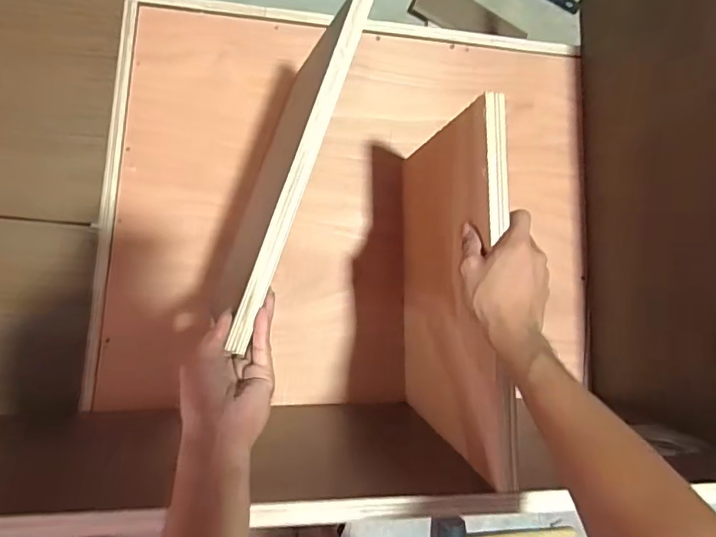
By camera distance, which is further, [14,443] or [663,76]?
[14,443]

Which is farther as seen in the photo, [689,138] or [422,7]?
[422,7]

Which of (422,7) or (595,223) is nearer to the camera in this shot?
(595,223)

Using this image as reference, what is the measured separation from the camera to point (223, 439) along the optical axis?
412 millimetres

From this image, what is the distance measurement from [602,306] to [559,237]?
133 mm

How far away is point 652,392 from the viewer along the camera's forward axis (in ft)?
2.473

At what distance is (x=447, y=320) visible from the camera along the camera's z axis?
64.1cm

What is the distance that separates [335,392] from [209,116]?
50.1 cm

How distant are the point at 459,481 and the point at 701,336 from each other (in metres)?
0.357

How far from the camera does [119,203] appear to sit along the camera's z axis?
2.533ft

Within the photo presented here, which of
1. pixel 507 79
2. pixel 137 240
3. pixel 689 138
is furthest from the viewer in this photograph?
pixel 507 79

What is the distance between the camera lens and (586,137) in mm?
880

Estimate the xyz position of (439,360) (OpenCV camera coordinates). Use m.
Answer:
(0.104, 0.118, 0.670)

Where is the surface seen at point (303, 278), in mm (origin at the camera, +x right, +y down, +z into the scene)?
(-93, 14, 803)

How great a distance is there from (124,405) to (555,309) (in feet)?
2.402

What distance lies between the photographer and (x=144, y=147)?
0.775m

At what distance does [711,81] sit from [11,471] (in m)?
1.157

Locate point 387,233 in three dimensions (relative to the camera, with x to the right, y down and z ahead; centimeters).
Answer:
(4.7, -6.2, 85.4)

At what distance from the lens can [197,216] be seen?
2.586 ft

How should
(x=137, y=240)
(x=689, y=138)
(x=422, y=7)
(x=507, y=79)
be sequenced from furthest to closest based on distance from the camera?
1. (x=422, y=7)
2. (x=507, y=79)
3. (x=137, y=240)
4. (x=689, y=138)

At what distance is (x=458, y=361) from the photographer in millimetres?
608

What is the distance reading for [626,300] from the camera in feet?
2.619

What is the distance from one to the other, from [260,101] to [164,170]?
195 mm
